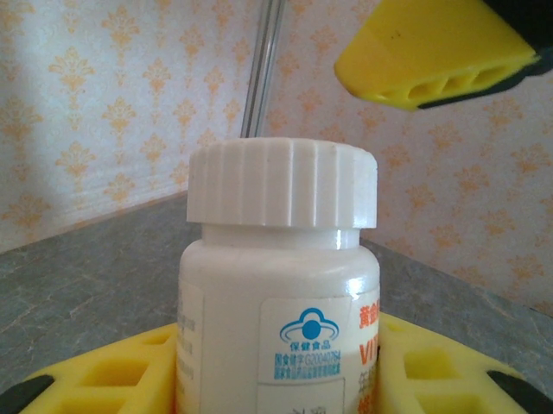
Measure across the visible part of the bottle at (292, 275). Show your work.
Actual size: about 3.9 cm
Edge pixels: (179, 275), (378, 275)
Size in pixels = 378 - 179 = 199 px
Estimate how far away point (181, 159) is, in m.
0.680
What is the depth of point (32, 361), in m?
0.303
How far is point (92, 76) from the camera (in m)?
0.469
